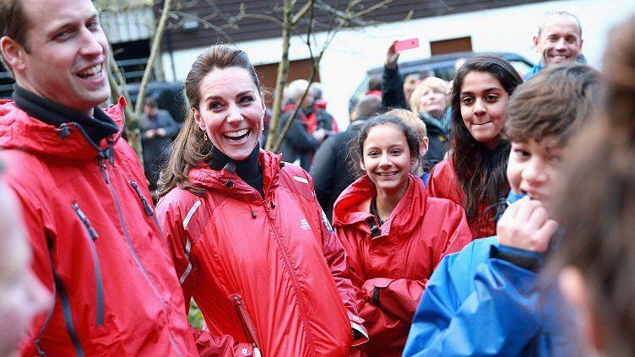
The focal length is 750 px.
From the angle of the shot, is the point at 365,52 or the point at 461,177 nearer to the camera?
the point at 461,177

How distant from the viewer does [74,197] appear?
2497 millimetres

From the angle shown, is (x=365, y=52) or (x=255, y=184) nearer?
(x=255, y=184)

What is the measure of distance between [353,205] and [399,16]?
592 inches

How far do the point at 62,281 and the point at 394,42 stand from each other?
153 inches

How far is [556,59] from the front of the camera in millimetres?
4878

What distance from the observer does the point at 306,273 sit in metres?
3.35

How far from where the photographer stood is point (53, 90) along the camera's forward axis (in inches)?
103

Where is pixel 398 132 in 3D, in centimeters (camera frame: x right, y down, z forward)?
(46, -27, 434)

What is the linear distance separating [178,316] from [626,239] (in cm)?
198

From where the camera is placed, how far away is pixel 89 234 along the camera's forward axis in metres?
2.46

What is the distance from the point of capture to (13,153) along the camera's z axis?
2.42 meters

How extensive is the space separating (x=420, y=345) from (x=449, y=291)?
209 mm

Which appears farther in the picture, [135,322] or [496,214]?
[496,214]

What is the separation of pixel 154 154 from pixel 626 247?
11641mm

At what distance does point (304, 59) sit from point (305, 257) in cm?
1532

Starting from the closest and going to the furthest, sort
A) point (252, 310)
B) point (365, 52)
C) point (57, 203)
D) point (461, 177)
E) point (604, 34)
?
point (604, 34), point (57, 203), point (252, 310), point (461, 177), point (365, 52)

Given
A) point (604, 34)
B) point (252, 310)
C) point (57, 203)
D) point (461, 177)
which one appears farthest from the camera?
point (461, 177)

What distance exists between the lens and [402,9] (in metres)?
18.5

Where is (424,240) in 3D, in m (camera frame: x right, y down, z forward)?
(0.54, 0.32, 3.84)

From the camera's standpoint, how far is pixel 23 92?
2.57m

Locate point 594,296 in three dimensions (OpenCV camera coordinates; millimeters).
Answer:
(379, 162, 1037)

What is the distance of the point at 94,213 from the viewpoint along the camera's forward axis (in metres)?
2.53
